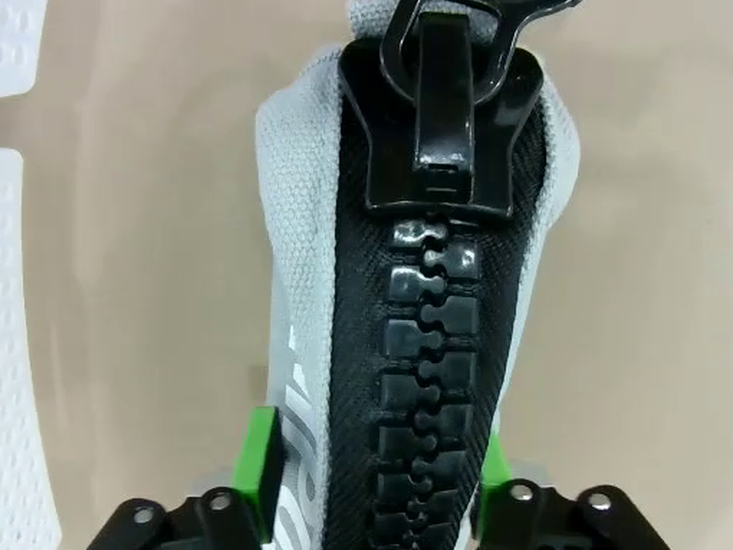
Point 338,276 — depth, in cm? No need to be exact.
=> Roughly 8 centimeters from the viewpoint.
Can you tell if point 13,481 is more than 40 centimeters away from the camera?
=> nope
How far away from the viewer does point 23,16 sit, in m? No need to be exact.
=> Maybe 0.13 meters.
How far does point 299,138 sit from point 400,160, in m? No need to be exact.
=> Estimated: 0.02 meters.
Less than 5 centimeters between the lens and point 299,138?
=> nope
